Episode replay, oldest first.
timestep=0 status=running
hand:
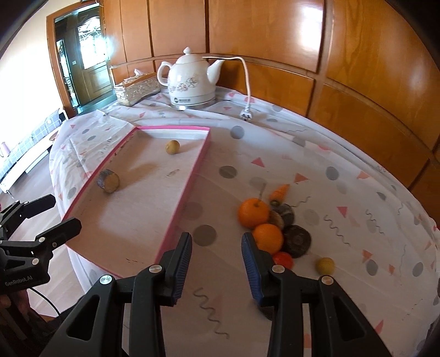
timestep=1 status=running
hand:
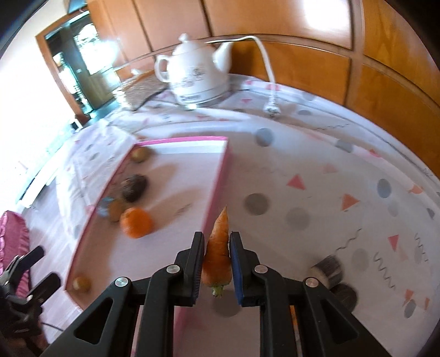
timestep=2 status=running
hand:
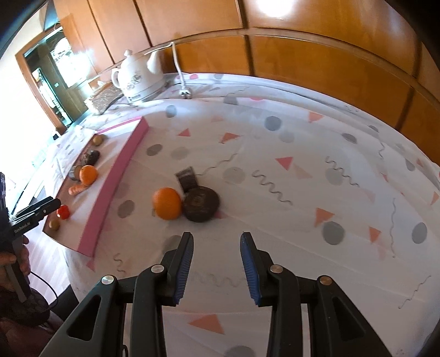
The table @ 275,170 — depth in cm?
~22.5 cm.
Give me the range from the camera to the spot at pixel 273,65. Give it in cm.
~29.9 cm.
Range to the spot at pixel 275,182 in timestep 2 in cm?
~21.4 cm.
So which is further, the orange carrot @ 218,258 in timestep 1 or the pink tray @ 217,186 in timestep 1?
The pink tray.
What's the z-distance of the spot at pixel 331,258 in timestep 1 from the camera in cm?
~13.1 cm.
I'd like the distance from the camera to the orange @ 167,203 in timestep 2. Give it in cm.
~18.8 cm.
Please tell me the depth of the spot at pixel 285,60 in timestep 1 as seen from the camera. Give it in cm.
~27.7 cm.
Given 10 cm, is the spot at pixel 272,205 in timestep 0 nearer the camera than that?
No.
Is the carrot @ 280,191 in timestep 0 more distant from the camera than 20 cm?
Yes.
